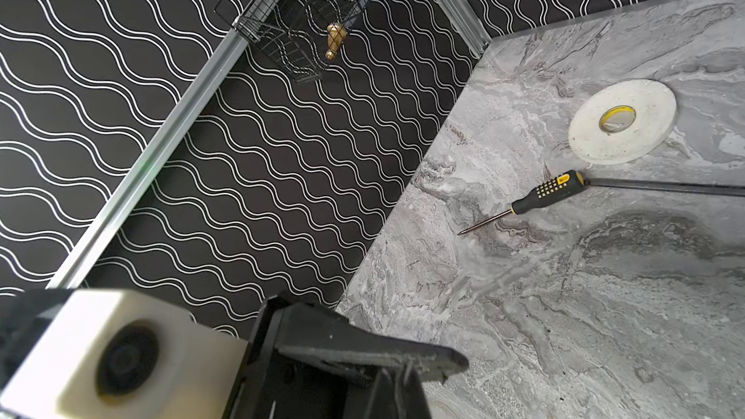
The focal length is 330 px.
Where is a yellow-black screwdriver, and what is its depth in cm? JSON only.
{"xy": [567, 185], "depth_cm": 41.1}
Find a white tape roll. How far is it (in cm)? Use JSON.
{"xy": [623, 121], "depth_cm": 42.4}
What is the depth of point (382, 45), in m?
0.682
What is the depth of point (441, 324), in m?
0.469
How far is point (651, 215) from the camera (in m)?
0.354
